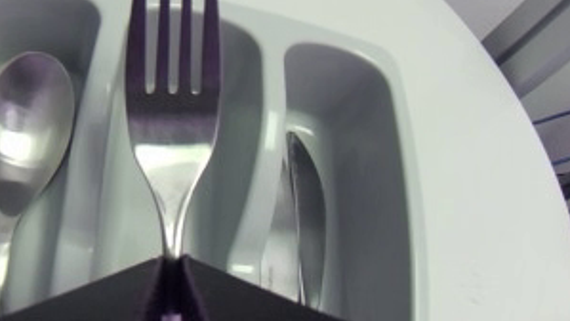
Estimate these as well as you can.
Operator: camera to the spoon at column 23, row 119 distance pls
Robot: 15.3 cm
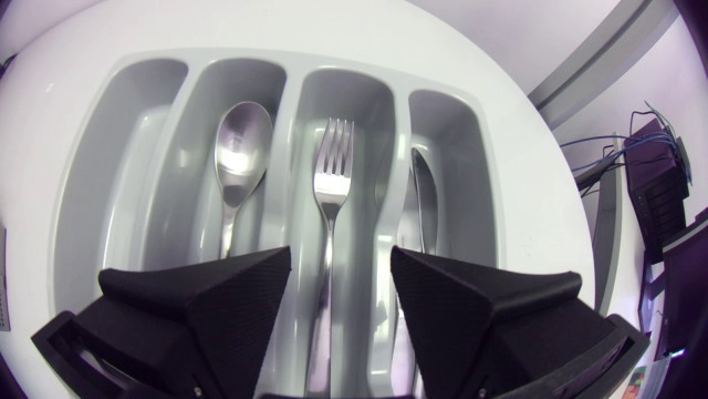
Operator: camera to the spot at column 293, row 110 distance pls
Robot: 12.7 cm
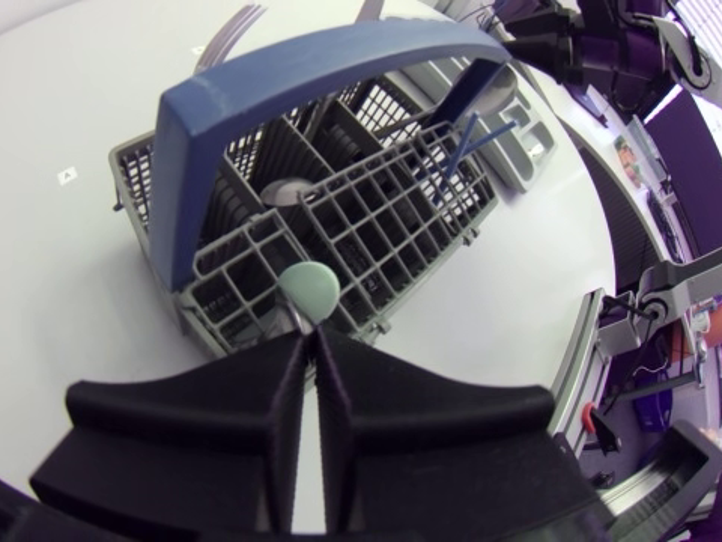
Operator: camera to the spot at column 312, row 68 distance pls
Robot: 6.6 cm
